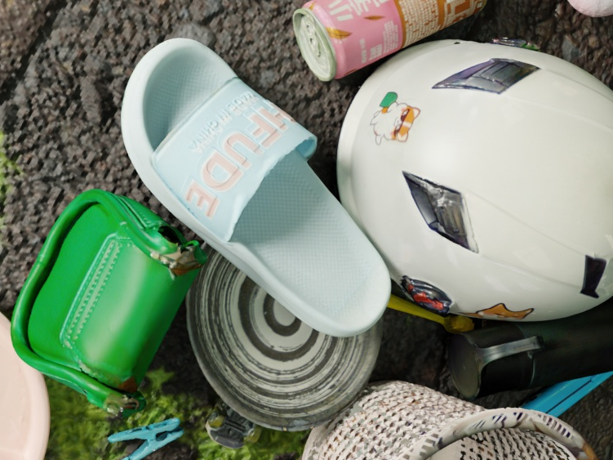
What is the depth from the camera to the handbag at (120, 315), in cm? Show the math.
Edges: (142, 205), (66, 385)
Real size across the line of sight ≈ 12.9 cm
Apparent size = √((142 - 66)² + (385 - 205)²) = 195 px
Focal length ≈ 750 px
Depth = focal length · real size / apparent size = 750 · 12.9 / 195 = 49.6 cm
